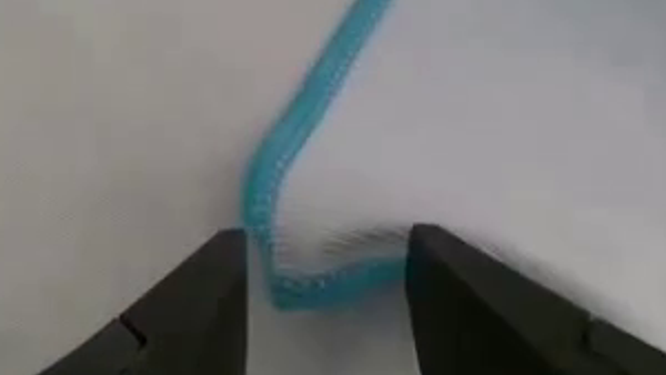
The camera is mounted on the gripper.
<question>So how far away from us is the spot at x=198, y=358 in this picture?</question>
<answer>About 6.6 cm from the camera.</answer>
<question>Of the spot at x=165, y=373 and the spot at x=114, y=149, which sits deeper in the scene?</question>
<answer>Probably the spot at x=114, y=149.</answer>
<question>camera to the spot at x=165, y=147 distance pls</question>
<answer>The camera is 13.9 cm from the spot at x=165, y=147.</answer>
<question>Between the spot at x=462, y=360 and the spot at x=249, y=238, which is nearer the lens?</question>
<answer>It looks like the spot at x=462, y=360 is nearer.</answer>
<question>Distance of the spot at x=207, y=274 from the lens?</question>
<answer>Somewhere near 8.6 cm.</answer>
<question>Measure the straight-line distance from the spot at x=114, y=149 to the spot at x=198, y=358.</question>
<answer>About 7.8 cm.</answer>
